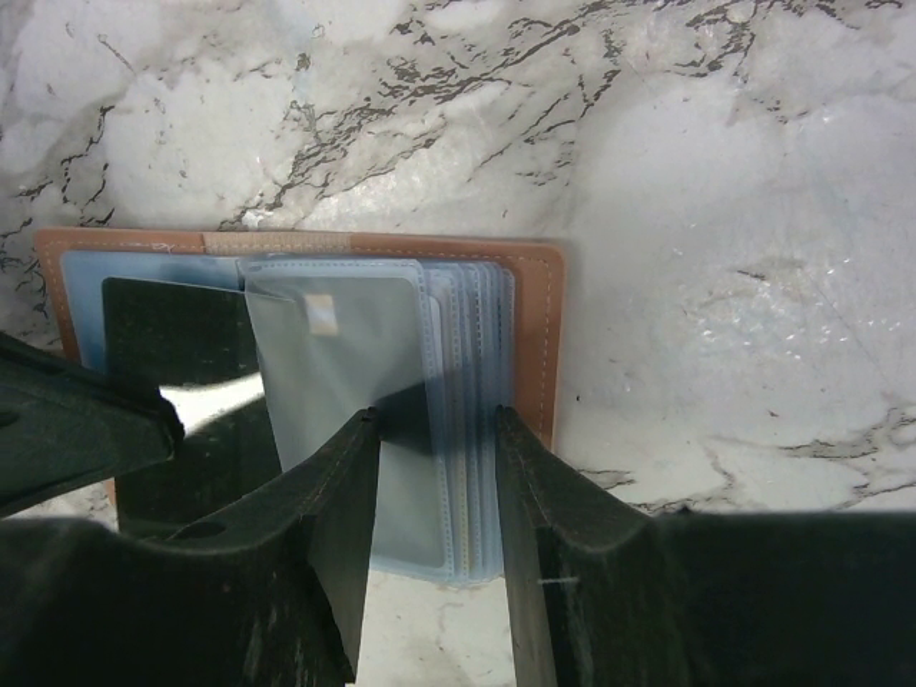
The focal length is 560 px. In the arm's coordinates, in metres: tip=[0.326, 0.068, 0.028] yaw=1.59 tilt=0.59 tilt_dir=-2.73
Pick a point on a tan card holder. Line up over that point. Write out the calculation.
Tan card holder: at (536, 264)
Spot straight below the gripper: (440, 421)
Error right in the picture ≈ 0.023 m
Error up in the picture ≈ 0.041 m
Picture right, in the arm's axes = (cos(yaw), sin(yaw)) = (cos(1.59), sin(1.59)) = (-0.019, 1.000)
Picture up, in the arm's axes = (-sin(yaw), cos(yaw)) = (-1.000, -0.019)
Move = error right * picture right + error up * picture up = 0.023 * (-0.019, 1.000) + 0.041 * (-1.000, -0.019) = (-0.041, 0.022) m
Goal = tip + move = (0.326, 0.068) + (-0.041, 0.022) = (0.285, 0.090) m
Distance to move = sqrt((-0.041)^2 + 0.022^2) = 0.047 m
Lined up already (within 0.02 m)? 0.047 >= 0.02, so no
